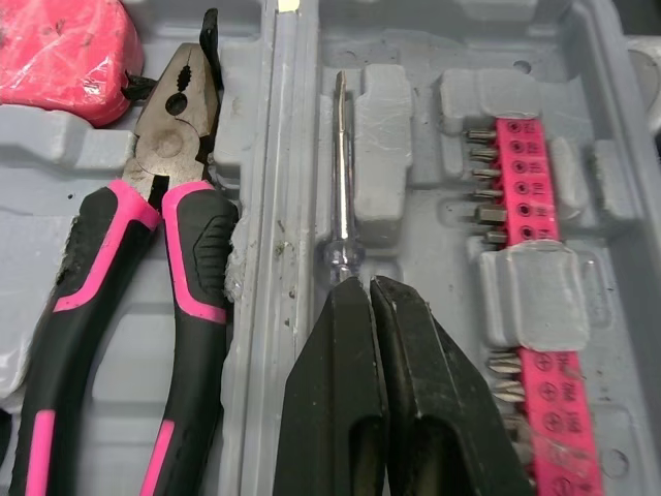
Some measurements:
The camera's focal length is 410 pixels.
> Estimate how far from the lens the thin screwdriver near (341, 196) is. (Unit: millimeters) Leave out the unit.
127
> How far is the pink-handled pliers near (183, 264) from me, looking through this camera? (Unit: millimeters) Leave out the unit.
114
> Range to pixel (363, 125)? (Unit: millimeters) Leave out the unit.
135
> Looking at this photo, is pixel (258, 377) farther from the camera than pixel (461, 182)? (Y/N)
N
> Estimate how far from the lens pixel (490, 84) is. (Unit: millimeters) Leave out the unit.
141
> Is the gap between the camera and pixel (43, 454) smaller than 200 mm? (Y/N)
Y
